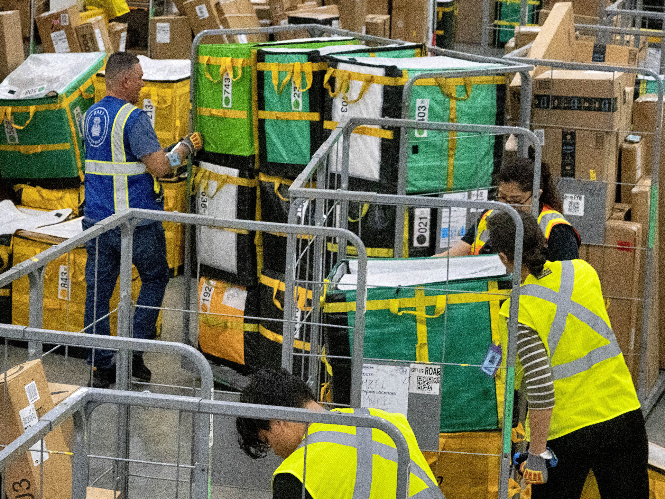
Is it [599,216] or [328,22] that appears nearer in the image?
[599,216]

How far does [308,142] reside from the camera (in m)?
6.60

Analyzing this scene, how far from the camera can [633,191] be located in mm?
6964

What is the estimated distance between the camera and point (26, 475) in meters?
3.73

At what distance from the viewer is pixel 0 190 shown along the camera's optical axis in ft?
28.5

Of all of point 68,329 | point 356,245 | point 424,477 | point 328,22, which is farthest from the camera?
point 328,22

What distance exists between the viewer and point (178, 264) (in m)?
8.70

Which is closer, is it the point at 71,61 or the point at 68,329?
the point at 68,329

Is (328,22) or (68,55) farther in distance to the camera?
(328,22)

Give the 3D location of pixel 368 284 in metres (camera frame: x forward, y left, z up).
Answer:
(4.61, -0.12, -0.12)

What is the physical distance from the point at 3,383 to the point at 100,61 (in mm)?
5401

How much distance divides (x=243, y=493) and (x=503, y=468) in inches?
73.0

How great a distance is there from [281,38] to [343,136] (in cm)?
441

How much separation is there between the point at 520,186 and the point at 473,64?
1.35 meters

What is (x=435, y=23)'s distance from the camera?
1398 cm

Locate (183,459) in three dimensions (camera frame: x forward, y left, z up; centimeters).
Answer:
(640, 69, -98)

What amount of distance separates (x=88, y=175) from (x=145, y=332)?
0.87m

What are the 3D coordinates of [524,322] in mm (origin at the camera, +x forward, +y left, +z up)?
(4557, -653, -250)

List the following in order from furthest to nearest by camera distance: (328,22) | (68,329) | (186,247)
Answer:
1. (328,22)
2. (68,329)
3. (186,247)

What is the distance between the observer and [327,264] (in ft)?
19.2

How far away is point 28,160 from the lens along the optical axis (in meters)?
8.56

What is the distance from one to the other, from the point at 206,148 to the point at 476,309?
9.02ft

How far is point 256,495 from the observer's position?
6180 millimetres
